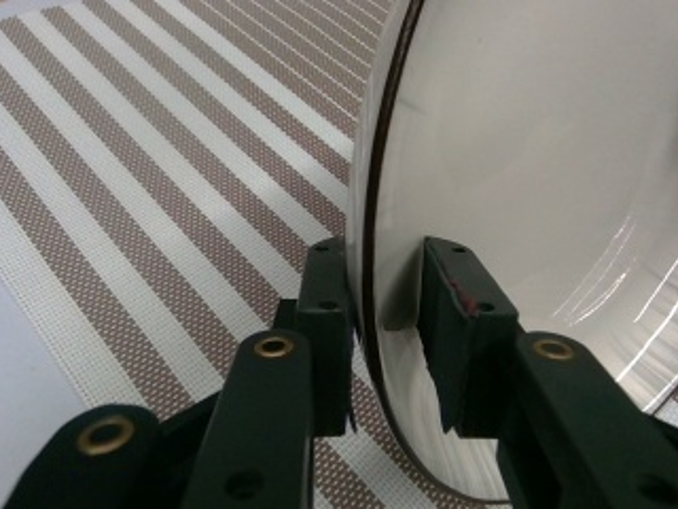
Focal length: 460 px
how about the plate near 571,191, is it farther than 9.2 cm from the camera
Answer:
yep
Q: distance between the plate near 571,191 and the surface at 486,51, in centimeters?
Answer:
Roughly 6.9 cm in a straight line.
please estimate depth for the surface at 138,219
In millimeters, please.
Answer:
Roughly 183 mm.
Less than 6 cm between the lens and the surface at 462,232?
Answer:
nope
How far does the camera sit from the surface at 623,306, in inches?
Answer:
That's 7.0 in.
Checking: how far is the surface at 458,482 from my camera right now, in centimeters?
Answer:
It's about 11.8 cm away.
